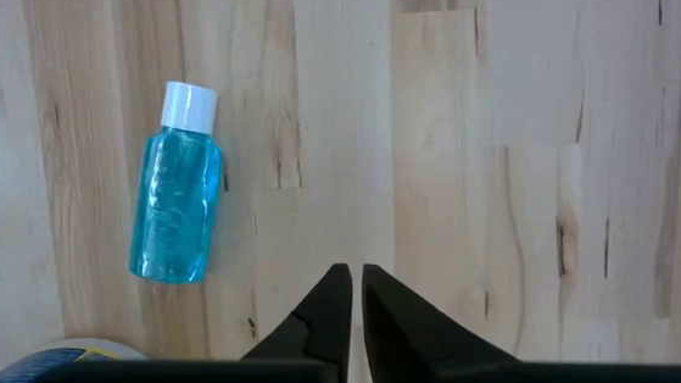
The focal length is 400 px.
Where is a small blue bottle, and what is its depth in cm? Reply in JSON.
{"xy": [180, 173], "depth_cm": 17.7}
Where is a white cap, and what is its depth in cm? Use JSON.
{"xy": [189, 100], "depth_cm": 17.1}
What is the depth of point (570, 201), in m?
0.187
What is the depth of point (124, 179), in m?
0.197
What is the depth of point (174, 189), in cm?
17.7
